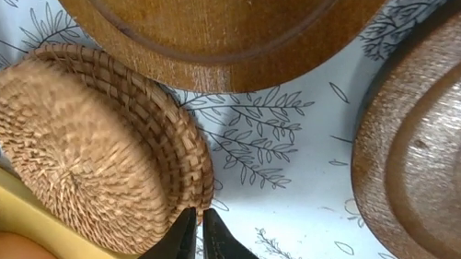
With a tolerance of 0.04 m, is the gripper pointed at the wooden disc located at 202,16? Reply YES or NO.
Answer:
NO.
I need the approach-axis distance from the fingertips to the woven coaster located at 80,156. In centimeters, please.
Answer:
1.3 cm.
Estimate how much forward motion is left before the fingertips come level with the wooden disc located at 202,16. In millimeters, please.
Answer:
16 mm.
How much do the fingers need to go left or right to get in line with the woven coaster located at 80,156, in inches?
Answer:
Left by 1.8 in.
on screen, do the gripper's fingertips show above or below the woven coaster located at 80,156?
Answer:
Below.
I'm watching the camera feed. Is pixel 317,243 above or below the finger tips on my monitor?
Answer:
Below.
